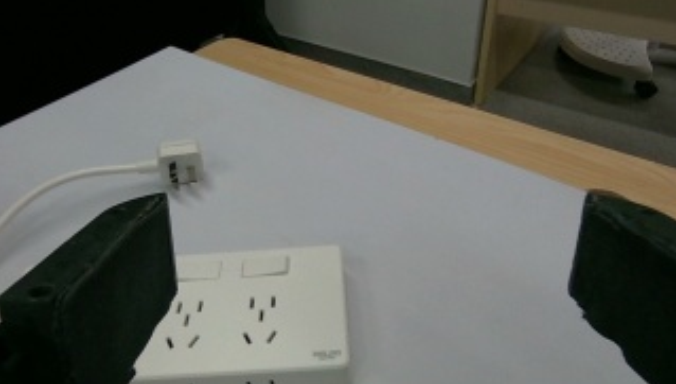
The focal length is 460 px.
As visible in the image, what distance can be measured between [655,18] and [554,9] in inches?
9.64

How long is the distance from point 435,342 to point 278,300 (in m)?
0.10

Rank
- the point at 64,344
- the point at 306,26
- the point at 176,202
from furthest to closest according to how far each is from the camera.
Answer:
the point at 306,26 > the point at 176,202 > the point at 64,344

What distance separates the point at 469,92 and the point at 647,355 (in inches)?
61.67

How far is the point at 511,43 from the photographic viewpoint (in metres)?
1.60

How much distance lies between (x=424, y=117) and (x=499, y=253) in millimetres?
206

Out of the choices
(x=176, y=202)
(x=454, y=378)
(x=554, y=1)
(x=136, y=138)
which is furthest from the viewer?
(x=554, y=1)

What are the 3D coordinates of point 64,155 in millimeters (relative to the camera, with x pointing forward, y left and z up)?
(440, 266, 35)

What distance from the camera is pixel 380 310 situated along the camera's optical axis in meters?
0.29

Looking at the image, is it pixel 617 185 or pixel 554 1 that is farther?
pixel 554 1

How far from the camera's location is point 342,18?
5.480 ft

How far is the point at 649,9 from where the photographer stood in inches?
45.97

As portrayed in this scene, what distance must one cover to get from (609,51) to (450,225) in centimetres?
161.3

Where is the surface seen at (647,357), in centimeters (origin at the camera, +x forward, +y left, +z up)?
(8.0, -5.3, -2.8)

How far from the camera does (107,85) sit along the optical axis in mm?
542

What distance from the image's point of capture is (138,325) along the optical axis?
79 mm

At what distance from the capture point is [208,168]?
1.350 ft

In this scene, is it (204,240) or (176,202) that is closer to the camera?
(204,240)

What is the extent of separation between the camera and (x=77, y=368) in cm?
6.2

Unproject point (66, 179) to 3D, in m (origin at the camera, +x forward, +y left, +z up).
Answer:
(0.359, 0.216, 0.010)

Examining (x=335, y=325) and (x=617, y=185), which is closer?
(x=335, y=325)

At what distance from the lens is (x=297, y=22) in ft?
5.93

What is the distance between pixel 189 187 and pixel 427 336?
0.763ft
